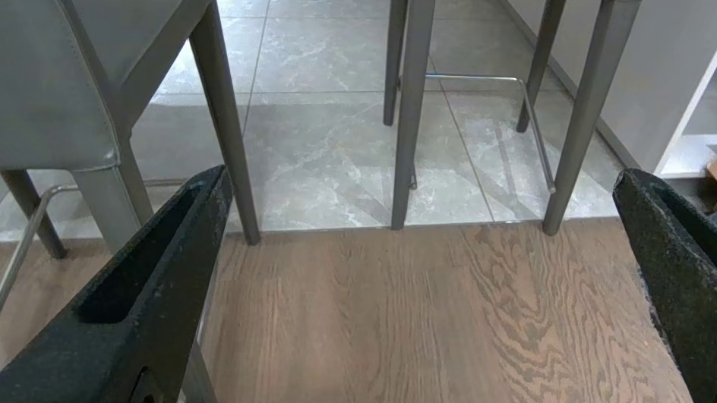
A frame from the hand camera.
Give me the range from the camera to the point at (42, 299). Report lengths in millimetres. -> 910 mm
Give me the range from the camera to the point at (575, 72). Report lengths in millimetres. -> 1332 mm
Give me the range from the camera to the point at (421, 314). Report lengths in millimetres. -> 881 mm
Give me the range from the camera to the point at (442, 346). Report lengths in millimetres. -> 833 mm
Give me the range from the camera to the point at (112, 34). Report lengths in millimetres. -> 470 mm
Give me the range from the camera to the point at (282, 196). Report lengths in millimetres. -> 1114 mm
